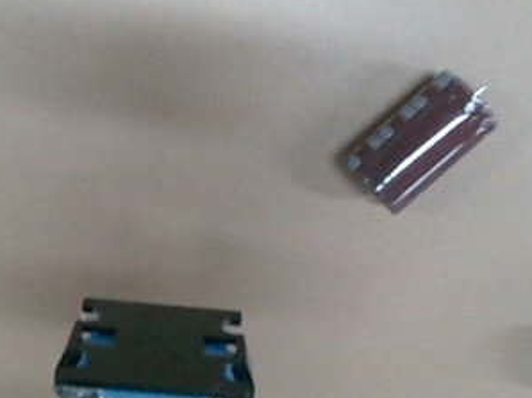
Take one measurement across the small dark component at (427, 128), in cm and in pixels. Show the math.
Real size ≈ 5.5 cm
Endpoints: (359, 189), (473, 89)
Size in the image = √((473 − 359)² + (189 − 89)²) = 152 px
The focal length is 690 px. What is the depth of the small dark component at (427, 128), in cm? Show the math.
Depth = focal length × real size ÷ size in the image = 690 × 5.5 ÷ 152 = 25.0 cm
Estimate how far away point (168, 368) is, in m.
0.125
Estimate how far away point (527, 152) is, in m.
0.285
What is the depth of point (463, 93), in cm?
25.4
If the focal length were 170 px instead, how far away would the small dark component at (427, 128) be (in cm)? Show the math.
Depth = focal length × real size ÷ size in the image = 170 × 5.5 ÷ 152 = 6.2 cm
